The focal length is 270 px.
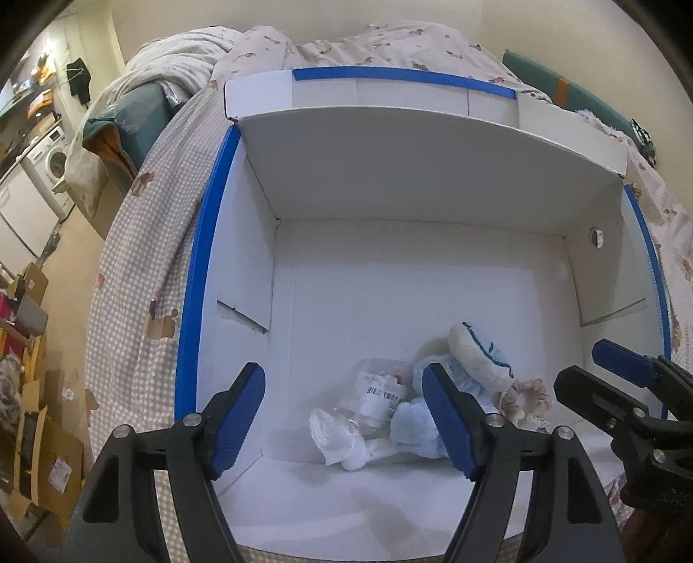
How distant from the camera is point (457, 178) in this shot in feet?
0.584

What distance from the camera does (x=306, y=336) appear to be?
0.214m

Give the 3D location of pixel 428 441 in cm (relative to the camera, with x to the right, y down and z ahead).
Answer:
(5.7, 9.9, 15.3)

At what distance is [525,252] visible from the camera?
0.752 ft

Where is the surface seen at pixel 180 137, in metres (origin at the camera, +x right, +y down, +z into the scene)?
(-0.254, -0.246, 0.304)

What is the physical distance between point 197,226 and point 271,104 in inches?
7.27

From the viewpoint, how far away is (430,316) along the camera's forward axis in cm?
21.4

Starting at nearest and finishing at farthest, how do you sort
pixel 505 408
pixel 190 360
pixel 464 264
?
pixel 190 360
pixel 505 408
pixel 464 264

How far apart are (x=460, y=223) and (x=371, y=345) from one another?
0.480 ft

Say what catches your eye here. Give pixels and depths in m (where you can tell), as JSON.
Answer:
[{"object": "white box", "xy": [433, 182], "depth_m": 0.186}, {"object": "clear plastic packet", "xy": [373, 401]}]

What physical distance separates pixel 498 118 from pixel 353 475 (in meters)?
0.473

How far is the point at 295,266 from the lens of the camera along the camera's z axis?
0.762ft

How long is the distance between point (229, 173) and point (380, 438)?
0.662ft

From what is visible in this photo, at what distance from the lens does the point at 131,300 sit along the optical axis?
231 millimetres

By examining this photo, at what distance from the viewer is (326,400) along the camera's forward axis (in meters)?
0.196

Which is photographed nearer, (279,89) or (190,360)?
(190,360)

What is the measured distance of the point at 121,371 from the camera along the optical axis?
0.204 meters

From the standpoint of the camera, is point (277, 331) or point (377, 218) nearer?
point (277, 331)
